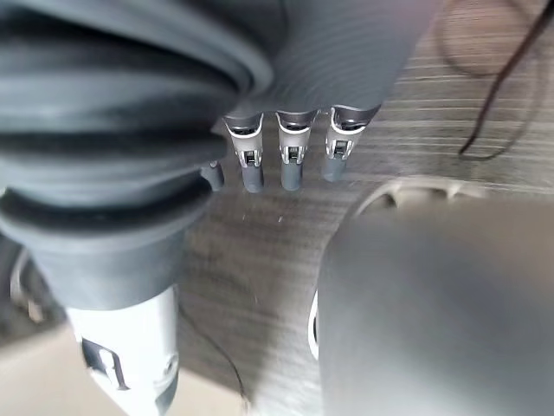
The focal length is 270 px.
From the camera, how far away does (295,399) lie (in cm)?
72.0

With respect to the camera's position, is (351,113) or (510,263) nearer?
(510,263)

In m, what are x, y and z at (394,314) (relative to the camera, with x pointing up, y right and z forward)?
(-0.031, 0.044, 0.093)

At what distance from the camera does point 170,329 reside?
0.282 ft

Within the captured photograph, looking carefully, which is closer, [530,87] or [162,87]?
[162,87]

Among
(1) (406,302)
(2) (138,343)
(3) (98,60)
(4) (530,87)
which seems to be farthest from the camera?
(4) (530,87)

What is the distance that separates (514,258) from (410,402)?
5.4 cm

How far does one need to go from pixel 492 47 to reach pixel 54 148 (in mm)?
687

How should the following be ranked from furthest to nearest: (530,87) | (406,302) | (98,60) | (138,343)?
(530,87)
(406,302)
(138,343)
(98,60)

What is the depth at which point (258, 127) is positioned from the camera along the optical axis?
137 millimetres

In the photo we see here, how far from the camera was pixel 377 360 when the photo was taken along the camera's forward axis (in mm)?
88

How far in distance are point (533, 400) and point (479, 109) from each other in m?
0.602

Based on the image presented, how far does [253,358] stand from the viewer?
0.748 metres

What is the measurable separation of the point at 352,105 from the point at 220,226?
654 mm

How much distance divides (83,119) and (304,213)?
61.5cm

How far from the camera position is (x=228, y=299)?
75.0cm

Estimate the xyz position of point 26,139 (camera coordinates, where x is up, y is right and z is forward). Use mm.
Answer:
(12, -33, 38)

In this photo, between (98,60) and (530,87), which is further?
(530,87)

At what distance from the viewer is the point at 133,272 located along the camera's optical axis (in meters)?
0.060

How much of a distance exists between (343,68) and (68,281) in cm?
8.0

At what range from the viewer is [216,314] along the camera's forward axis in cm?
77.0

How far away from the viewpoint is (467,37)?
489 mm

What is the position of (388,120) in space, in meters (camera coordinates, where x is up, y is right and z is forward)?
(0.204, 0.252, 0.553)
